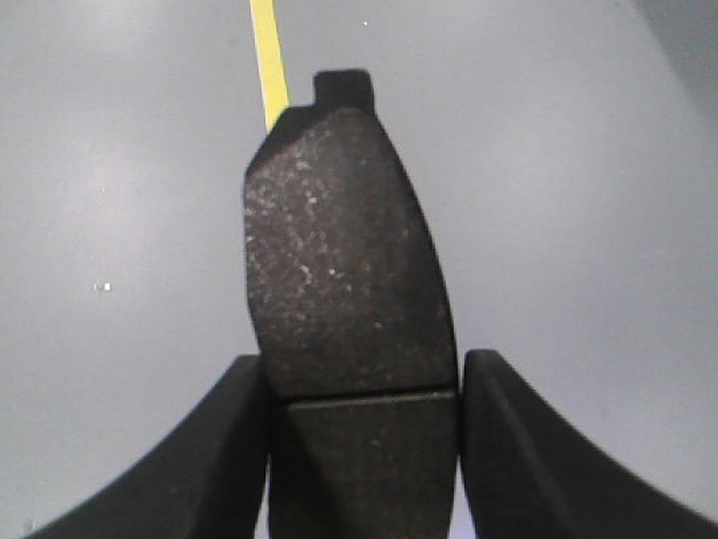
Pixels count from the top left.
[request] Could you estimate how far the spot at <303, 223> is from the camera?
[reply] approx. 4.3in
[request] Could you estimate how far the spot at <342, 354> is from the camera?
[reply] approx. 3.7in
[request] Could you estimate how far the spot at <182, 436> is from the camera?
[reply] approx. 3.5in
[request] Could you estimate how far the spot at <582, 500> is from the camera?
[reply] approx. 2.9in
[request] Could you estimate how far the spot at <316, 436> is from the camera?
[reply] approx. 3.5in
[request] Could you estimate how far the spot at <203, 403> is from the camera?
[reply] approx. 4.0in
